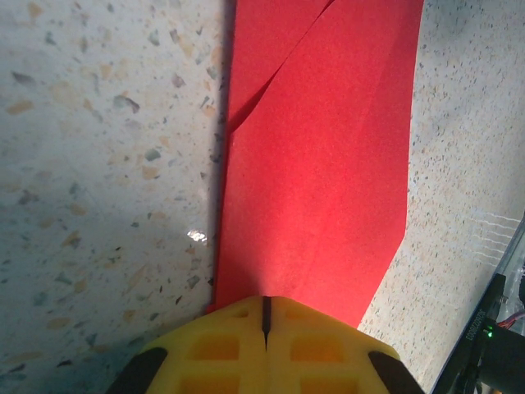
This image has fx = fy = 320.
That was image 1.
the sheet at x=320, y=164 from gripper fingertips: 4.8 centimetres.
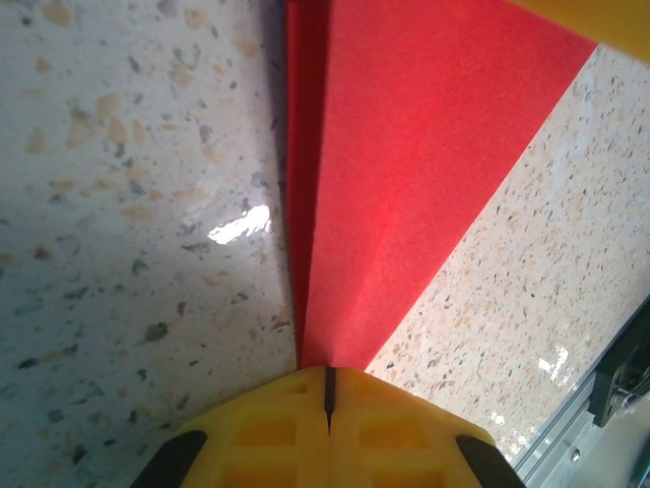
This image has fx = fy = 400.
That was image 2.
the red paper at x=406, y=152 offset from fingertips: 1.5 centimetres right, then 5.2 centimetres up, then 1.5 centimetres forward.
